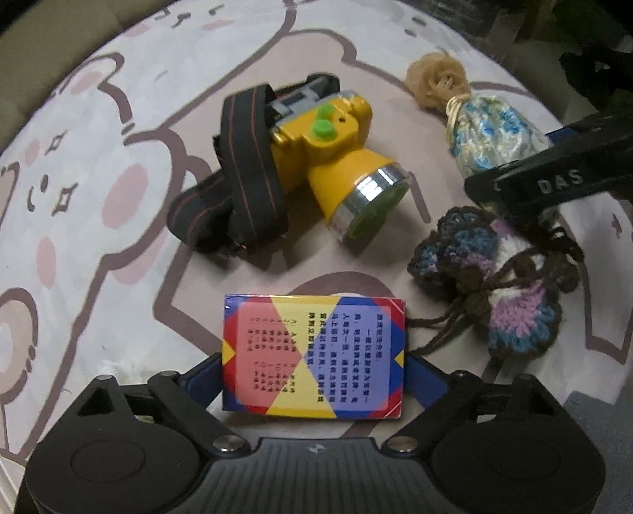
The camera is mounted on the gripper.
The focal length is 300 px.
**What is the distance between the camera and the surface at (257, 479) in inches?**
Roughly 1.9 inches from the viewpoint.

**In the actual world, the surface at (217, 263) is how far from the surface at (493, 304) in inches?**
Somewhere around 5.9 inches.

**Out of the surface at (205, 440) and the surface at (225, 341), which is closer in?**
The closer one is the surface at (205, 440).

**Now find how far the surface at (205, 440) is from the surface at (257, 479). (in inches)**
It comes to 0.8 inches.

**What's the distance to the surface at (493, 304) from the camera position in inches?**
The surface at (493, 304) sits about 4.9 inches away.

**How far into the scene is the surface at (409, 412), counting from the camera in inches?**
I'd say 5.9 inches.

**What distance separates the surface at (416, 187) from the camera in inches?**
That's 6.9 inches.

